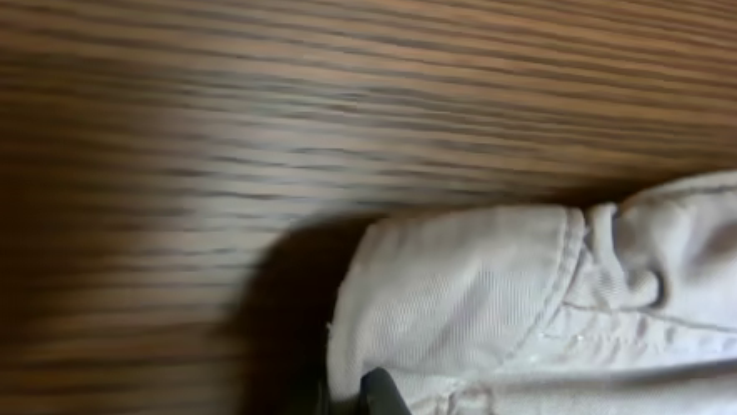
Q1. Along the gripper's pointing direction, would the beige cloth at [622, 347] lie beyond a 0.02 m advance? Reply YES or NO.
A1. YES

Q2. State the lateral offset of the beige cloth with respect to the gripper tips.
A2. right 0.077 m

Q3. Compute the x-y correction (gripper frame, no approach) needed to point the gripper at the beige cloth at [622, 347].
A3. right 0.077 m, then down 0.029 m

